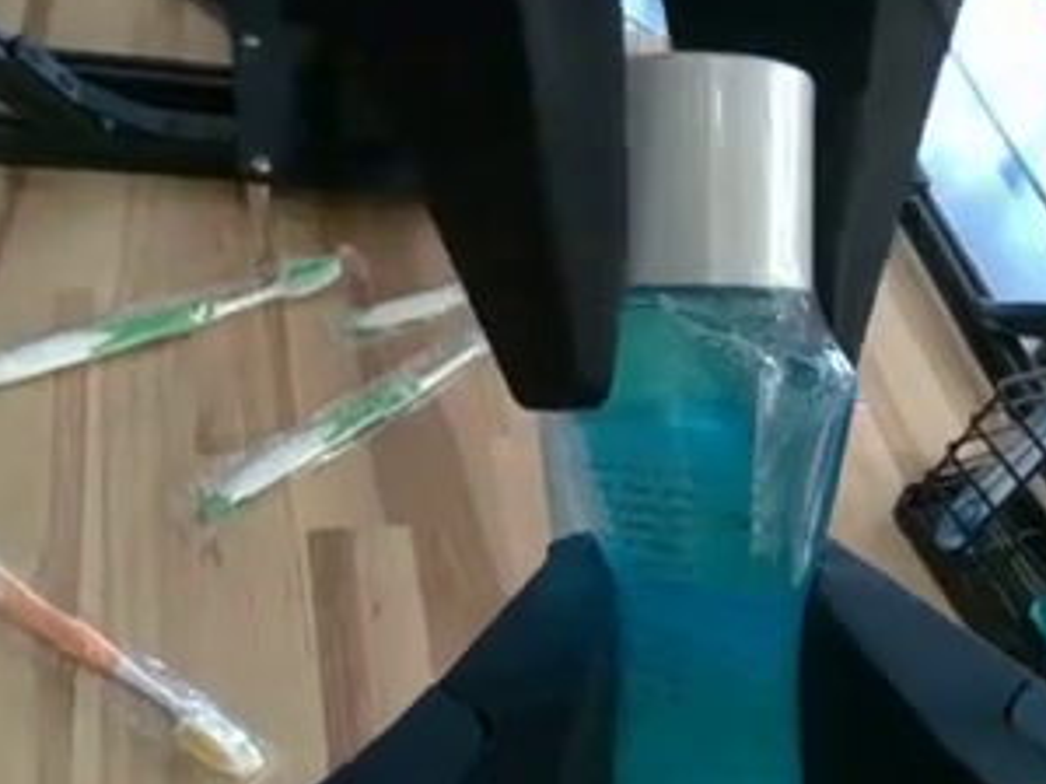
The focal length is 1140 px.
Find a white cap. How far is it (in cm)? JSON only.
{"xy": [715, 106], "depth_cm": 9.7}
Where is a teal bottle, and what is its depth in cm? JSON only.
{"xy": [694, 470], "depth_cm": 9.4}
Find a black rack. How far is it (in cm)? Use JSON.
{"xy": [1019, 512], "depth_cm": 55.8}
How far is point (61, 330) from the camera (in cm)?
51.3
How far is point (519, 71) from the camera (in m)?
0.089
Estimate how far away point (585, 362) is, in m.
0.095
